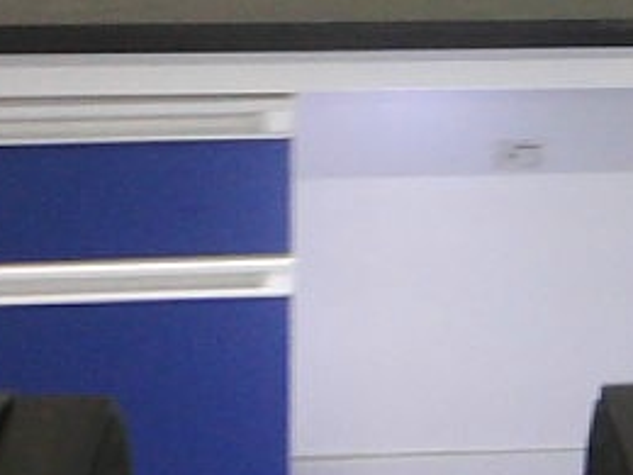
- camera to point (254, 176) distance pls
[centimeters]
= 100
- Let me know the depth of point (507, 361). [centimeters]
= 151
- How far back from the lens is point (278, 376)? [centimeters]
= 107
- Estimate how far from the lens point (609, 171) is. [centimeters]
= 140
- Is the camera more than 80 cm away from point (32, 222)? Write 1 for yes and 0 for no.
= 1
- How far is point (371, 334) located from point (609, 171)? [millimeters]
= 350
